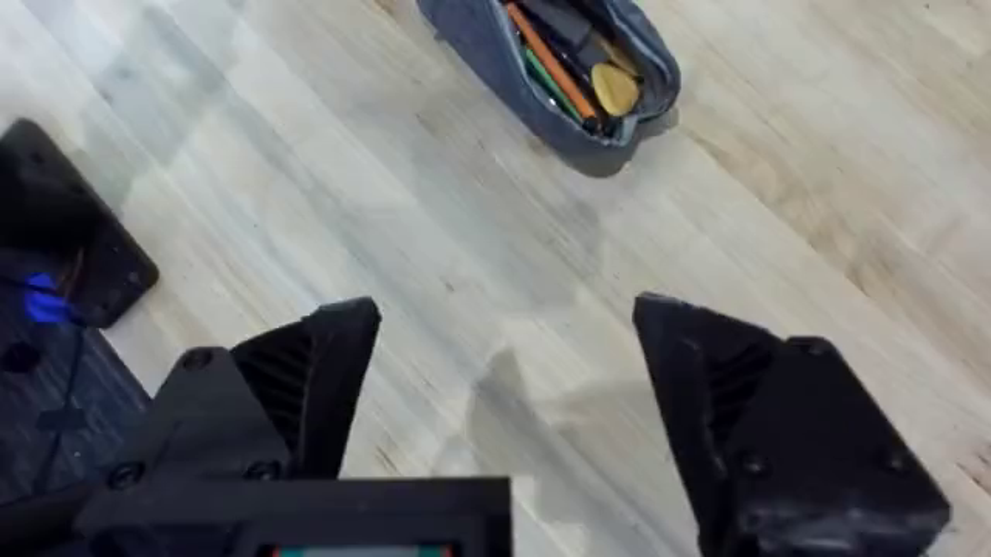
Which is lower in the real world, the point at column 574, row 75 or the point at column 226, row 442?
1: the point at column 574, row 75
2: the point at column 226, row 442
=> 1
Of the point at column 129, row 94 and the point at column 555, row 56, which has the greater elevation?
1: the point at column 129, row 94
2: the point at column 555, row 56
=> 2
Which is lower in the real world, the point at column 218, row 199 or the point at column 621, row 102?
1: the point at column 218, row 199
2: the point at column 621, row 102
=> 1
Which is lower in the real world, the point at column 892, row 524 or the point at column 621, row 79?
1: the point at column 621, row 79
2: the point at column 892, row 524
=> 1
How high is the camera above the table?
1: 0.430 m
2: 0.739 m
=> 1
